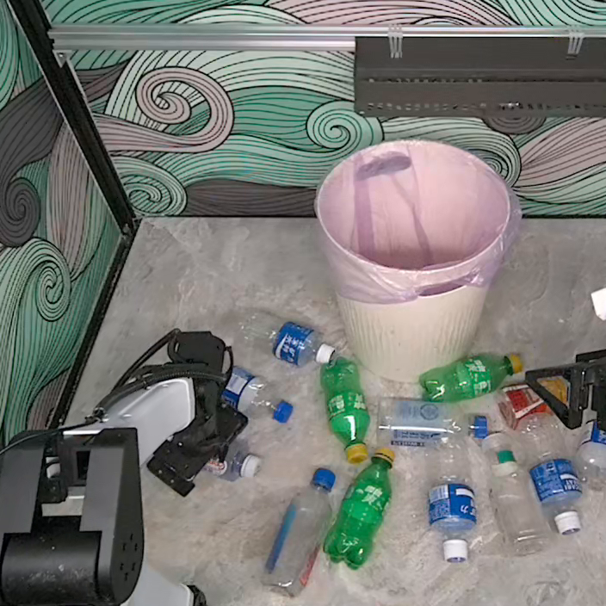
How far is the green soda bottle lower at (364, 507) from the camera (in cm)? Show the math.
Real size ≈ 16.3 cm
Edge pixels: (336, 563), (393, 451)
Apparent size = √((393 − 336)² + (563 − 451)²) = 126 px
Focal length ≈ 630 px
Depth = focal length × real size ÷ apparent size = 630 × 16.3 ÷ 126 = 81.5 cm
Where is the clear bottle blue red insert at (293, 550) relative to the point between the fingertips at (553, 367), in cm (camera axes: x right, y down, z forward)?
-31.6, 26.3, 12.0
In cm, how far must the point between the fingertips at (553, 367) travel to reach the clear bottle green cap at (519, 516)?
27.9
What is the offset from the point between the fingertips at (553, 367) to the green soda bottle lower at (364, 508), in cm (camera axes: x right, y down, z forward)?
-22.1, 20.0, 10.1
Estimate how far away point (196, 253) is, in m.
1.19
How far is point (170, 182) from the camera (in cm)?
121.4
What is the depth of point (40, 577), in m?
0.44
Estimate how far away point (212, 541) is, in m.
0.85
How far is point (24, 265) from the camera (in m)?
0.95
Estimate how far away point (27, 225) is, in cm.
95.5
